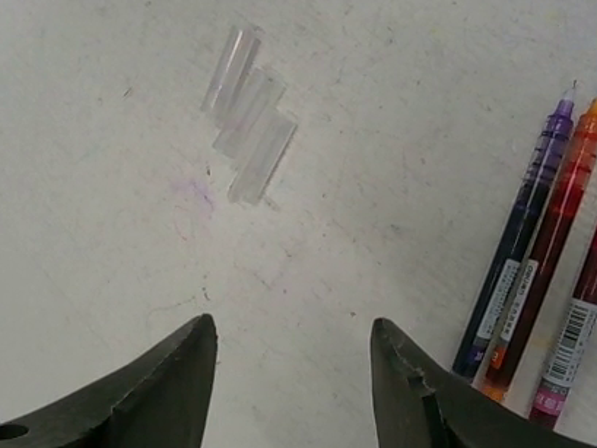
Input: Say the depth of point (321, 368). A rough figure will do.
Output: Roughly 238 mm.
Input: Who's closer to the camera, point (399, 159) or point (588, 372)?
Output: Point (588, 372).
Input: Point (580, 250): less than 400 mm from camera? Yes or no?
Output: Yes.
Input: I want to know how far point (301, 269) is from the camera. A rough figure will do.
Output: Roughly 246 mm.
